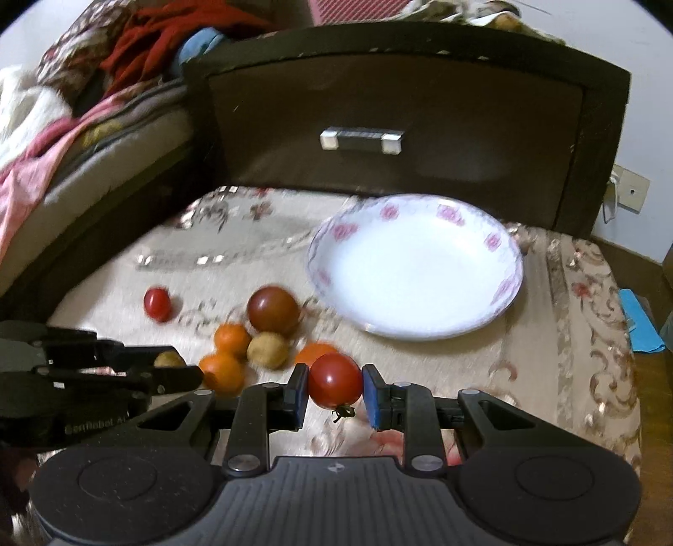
nearer the camera? the metal handle at x=361, y=139 or the red tomato at x=335, y=380
The red tomato.
what is distance of pixel x=517, y=150 to the camera
Report lengths in cm. Roughly is fine.
25 cm.
I want the one farther from the camera, the white flowered plate at x=500, y=294 or pixel x=173, y=177.
Pixel x=173, y=177.
